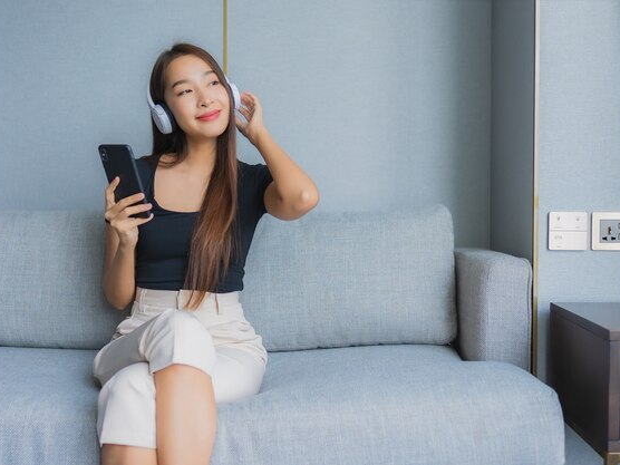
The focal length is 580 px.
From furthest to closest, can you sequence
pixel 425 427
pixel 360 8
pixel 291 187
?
pixel 360 8 > pixel 291 187 > pixel 425 427

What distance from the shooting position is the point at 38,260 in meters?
1.74

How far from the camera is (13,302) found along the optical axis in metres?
1.72

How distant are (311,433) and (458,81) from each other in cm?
137

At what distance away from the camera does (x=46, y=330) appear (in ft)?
5.60

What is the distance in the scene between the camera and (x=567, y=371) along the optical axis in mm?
1490

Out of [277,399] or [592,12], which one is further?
[592,12]

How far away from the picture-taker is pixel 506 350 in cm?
148

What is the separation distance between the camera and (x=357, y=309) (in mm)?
1663

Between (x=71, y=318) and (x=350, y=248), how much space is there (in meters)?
0.84

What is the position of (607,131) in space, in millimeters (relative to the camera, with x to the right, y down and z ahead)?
(814, -278, 1579)

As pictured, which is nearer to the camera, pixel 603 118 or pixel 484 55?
pixel 603 118

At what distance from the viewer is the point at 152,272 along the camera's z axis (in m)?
1.47

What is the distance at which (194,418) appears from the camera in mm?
1061

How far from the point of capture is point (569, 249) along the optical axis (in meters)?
1.59

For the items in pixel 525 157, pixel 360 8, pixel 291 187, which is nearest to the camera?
pixel 291 187

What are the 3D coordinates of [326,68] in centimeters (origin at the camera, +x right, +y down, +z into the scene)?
(6, -57, 202)

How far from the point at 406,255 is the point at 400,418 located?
61 cm

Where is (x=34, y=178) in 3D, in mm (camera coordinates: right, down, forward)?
(-987, -191, 2090)

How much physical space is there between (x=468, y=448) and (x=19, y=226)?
56.1 inches

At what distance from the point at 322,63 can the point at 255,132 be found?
27.2 inches

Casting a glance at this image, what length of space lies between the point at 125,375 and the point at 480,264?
0.92m

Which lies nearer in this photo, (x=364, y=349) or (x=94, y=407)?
(x=94, y=407)
